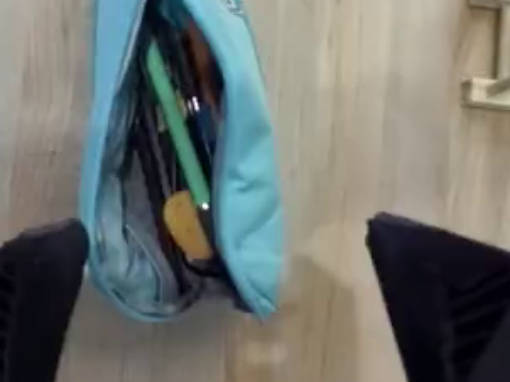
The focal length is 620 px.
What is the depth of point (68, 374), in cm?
36.6
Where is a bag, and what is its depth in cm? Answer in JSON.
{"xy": [173, 21], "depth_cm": 34.8}
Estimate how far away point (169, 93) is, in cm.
34.6
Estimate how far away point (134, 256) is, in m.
0.316
